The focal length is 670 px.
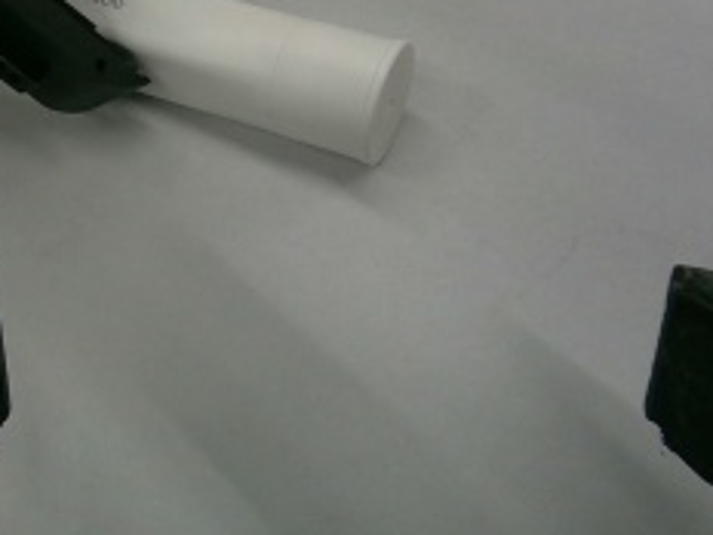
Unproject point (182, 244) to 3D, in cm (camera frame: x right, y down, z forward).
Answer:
(-3.6, -0.5, 13.6)

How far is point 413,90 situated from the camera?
150 mm

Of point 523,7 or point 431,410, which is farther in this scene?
point 523,7

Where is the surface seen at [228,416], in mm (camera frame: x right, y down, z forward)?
(-24, 27, 121)

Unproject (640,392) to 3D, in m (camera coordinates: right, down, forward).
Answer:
(0.048, 0.021, 0.123)

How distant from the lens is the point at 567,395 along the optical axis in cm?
12.3

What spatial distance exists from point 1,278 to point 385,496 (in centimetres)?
8.9

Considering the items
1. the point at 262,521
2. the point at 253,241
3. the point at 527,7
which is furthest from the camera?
the point at 527,7

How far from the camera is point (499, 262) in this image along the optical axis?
0.133m

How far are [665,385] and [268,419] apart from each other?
0.211 ft

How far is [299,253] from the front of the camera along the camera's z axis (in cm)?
13.5

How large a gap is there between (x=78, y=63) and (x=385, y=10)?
74 mm

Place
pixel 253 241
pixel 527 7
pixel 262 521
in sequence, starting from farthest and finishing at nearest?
pixel 527 7 → pixel 253 241 → pixel 262 521

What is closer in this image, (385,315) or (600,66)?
(385,315)

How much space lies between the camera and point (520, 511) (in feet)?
0.378

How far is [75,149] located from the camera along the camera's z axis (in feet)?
0.478

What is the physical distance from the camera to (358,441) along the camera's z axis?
120mm

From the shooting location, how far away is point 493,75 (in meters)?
0.152

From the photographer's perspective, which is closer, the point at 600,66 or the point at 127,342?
the point at 127,342

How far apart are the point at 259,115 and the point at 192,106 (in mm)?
18

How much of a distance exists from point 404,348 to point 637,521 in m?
0.045

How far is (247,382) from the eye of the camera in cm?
12.4
